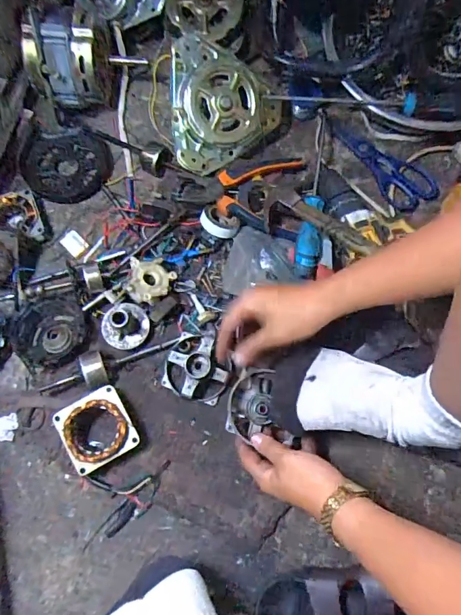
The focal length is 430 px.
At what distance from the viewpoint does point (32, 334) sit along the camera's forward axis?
1.819 ft

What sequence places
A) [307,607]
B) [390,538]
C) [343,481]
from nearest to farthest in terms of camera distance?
[390,538] → [343,481] → [307,607]

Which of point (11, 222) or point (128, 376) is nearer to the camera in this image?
point (128, 376)

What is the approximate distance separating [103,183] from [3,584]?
518 mm

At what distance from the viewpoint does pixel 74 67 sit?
578 millimetres

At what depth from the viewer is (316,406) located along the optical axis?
0.445 metres

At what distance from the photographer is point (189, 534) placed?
49.1 cm

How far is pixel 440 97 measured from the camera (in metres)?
0.585

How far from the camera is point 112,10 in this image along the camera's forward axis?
2.095 ft

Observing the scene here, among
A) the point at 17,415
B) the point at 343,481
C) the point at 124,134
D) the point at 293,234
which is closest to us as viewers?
the point at 343,481

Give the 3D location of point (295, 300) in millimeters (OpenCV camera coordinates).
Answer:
(63, -7, 425)

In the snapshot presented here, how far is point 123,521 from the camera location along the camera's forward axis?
493 mm

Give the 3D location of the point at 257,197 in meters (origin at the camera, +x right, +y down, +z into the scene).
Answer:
(0.038, -0.153, 0.600)

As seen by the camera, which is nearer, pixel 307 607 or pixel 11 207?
pixel 307 607

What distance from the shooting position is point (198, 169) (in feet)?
2.013

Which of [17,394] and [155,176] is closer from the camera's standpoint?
[17,394]

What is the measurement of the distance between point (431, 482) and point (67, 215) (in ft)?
1.933

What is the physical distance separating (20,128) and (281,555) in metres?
0.660

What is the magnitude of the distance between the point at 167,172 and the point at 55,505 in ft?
1.495

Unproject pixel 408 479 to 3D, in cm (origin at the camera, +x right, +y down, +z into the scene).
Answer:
(21.2, 20.5, 51.8)

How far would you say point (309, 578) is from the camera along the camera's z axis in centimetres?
47.3

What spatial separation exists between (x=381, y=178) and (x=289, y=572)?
0.531 metres

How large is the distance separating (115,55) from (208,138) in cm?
19.3
